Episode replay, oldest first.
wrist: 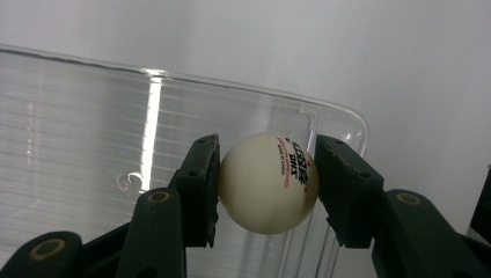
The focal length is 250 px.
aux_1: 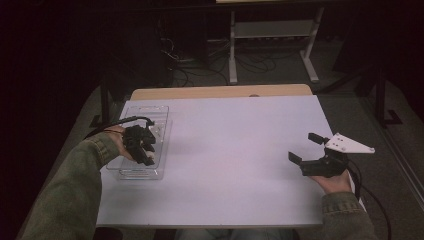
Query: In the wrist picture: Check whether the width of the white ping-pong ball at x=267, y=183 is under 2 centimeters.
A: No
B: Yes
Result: A
